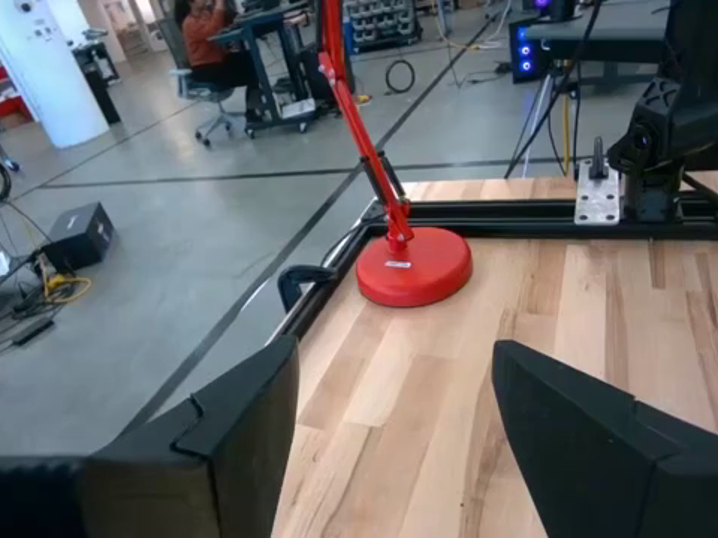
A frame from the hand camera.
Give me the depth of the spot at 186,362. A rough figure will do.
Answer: 6 feet
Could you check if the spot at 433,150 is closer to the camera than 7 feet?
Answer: no
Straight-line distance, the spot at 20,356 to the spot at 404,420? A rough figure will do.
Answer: 8 feet
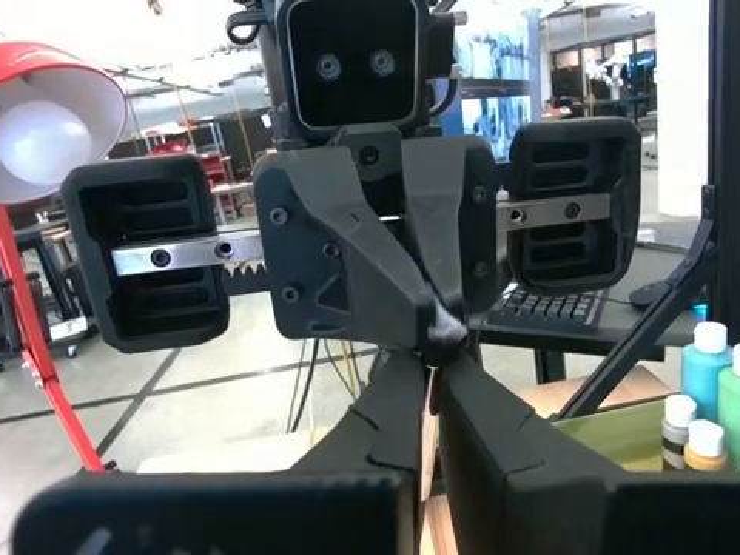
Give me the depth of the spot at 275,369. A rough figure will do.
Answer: 9 feet
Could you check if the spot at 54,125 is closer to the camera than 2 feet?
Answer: yes
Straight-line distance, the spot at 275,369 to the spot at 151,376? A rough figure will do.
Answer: 3 feet
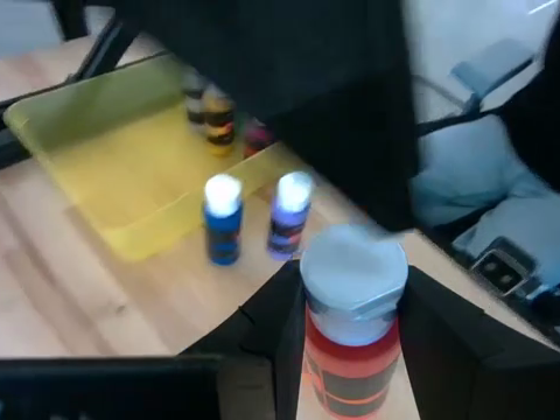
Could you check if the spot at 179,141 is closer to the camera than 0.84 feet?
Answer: no
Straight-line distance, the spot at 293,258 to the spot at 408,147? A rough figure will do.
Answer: 1 foot
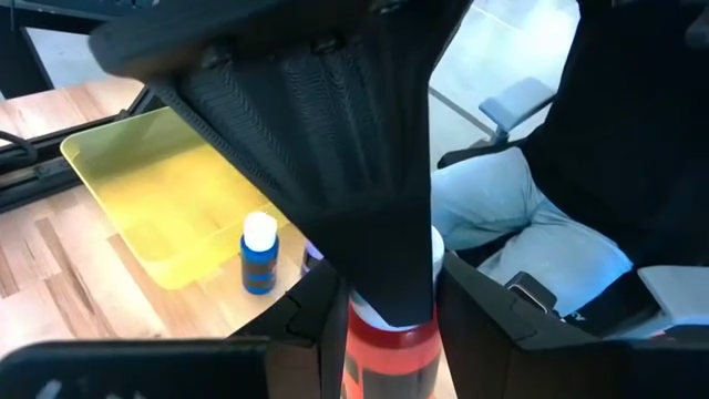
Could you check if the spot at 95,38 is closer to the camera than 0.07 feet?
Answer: no
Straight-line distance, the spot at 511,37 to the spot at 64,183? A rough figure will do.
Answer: 8 feet
